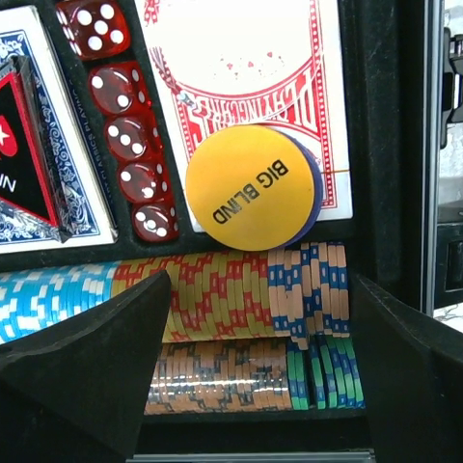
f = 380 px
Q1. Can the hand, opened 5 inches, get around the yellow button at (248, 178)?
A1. yes

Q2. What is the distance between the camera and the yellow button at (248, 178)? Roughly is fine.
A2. about 5 inches

